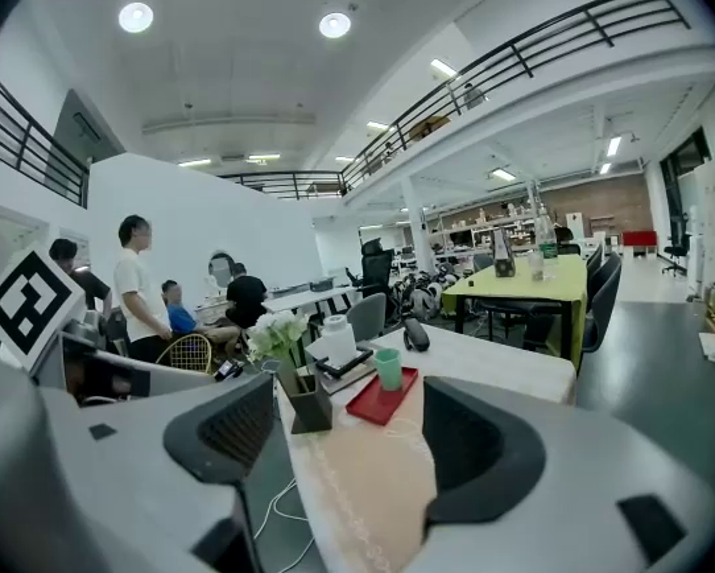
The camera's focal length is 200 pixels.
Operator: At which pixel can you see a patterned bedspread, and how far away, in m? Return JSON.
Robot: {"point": null, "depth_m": null}
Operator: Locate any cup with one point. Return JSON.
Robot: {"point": [389, 367]}
